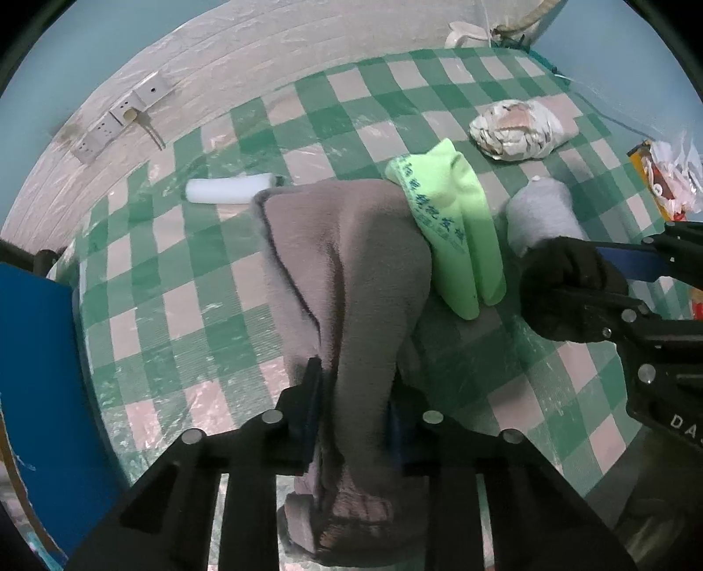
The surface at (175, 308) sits 0.160 meters from the camera.
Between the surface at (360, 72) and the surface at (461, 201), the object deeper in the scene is the surface at (360, 72).
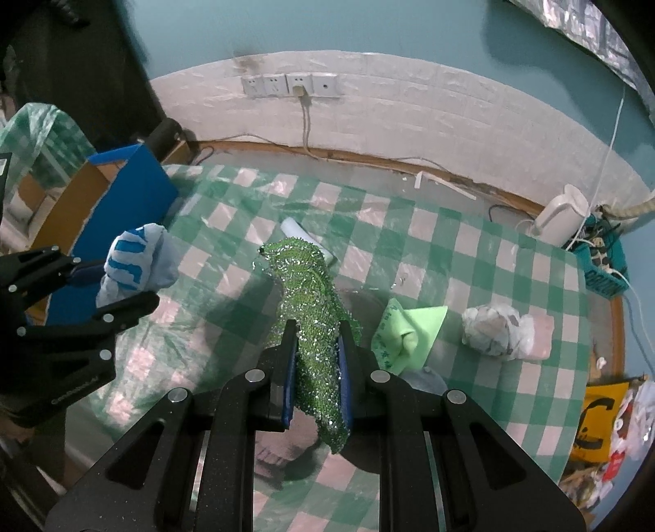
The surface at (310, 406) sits 0.086 meters from the camera.
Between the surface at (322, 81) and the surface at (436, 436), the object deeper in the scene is the surface at (322, 81).
